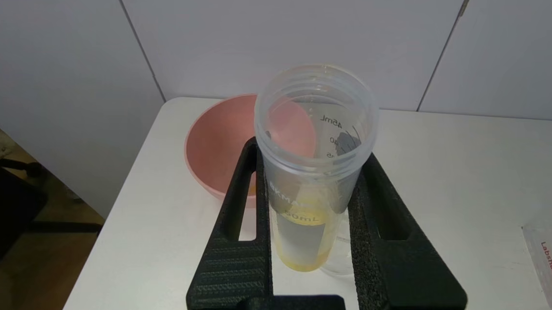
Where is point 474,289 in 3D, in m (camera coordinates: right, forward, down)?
(0.205, 0.318, 0.140)

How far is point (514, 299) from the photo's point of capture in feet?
1.019

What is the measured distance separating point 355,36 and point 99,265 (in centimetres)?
40.5

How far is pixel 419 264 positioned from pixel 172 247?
1.123 feet

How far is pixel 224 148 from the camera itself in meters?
0.411

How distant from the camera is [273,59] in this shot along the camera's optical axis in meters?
0.425

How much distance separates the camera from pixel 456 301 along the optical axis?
6.2 cm

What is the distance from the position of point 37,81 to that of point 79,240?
867 mm

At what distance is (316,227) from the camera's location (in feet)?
0.384

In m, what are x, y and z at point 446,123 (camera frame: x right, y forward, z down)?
(0.246, 0.447, -0.045)

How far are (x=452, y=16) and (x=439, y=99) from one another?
0.127 m

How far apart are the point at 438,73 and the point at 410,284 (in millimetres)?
411

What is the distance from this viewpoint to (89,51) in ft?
1.497

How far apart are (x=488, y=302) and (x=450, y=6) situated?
1.027ft

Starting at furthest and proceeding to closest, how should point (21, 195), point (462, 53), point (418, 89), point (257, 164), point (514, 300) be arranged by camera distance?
point (21, 195), point (418, 89), point (462, 53), point (514, 300), point (257, 164)

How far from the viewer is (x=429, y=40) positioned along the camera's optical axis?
37.3 cm

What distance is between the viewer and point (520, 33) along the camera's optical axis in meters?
0.350

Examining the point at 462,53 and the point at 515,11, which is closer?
the point at 515,11

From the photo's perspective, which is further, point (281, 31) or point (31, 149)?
point (31, 149)

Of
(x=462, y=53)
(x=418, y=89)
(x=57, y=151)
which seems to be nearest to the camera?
(x=462, y=53)

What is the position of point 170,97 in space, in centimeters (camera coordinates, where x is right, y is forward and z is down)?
(-17.1, 51.3, -9.4)

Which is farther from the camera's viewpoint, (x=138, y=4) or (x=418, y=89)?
(x=418, y=89)

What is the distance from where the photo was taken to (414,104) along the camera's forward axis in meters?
0.455
